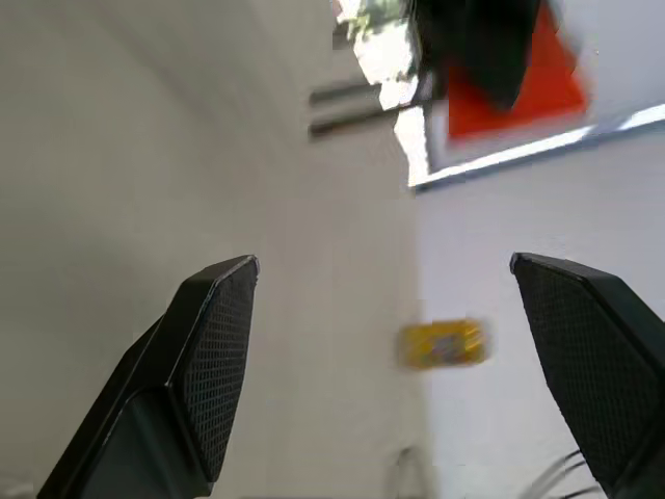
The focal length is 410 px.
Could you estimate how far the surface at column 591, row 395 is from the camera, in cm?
The distance between the lens and the surface at column 591, row 395 is 7.1cm.
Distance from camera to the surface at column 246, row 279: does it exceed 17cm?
No.
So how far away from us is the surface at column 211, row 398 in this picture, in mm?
The surface at column 211, row 398 has a depth from the camera of 69mm.
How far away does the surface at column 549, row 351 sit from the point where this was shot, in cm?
The depth of the surface at column 549, row 351 is 8.5cm.
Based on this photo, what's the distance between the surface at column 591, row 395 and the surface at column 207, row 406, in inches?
The surface at column 591, row 395 and the surface at column 207, row 406 are 2.6in apart.
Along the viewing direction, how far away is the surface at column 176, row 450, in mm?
From where the picture was taken, the surface at column 176, row 450 is about 64mm away.
